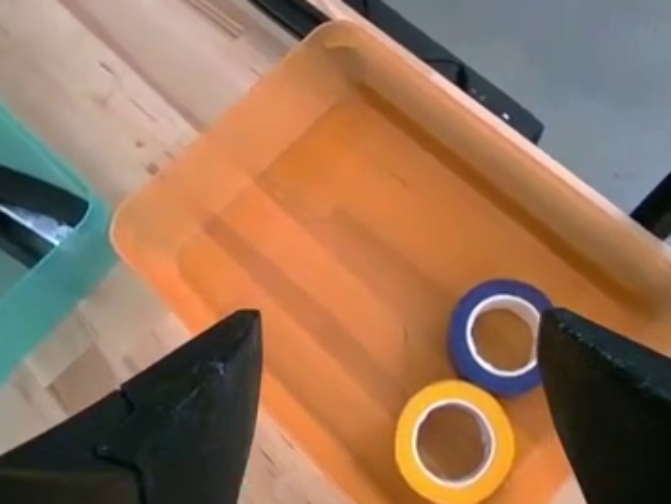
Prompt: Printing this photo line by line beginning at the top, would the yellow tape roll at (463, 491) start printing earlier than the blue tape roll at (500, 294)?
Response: No

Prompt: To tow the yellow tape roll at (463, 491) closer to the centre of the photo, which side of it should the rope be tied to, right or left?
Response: Left

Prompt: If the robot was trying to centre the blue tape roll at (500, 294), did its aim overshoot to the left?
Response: Yes

